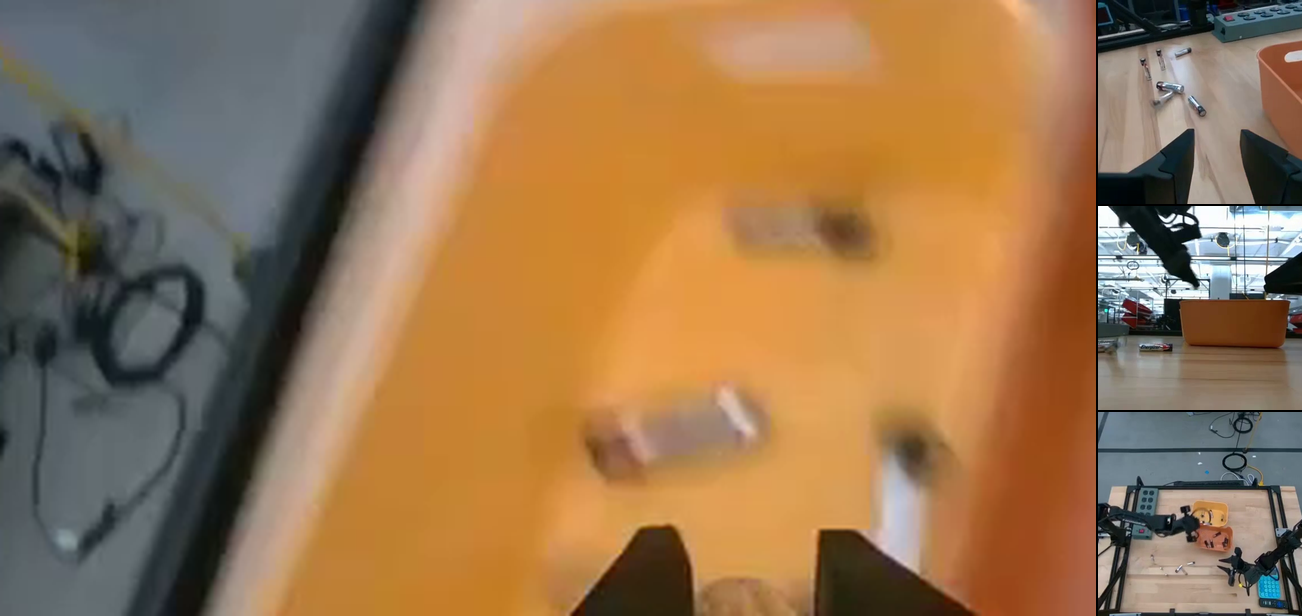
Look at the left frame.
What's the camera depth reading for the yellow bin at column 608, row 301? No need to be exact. The yellow bin at column 608, row 301 appears at a camera distance of 0.3 meters.
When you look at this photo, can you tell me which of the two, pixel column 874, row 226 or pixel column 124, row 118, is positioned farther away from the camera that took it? Measured from the camera, the farther of pixel column 874, row 226 and pixel column 124, row 118 is pixel column 124, row 118.
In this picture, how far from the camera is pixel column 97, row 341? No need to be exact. Relative to the camera, pixel column 97, row 341 sits at a depth of 2.3 meters.
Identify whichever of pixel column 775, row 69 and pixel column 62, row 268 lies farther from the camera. Looking at pixel column 775, row 69 and pixel column 62, row 268, the one further back is pixel column 62, row 268.
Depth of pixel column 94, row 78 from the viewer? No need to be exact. Pixel column 94, row 78 has a depth from the camera of 3.0 meters.
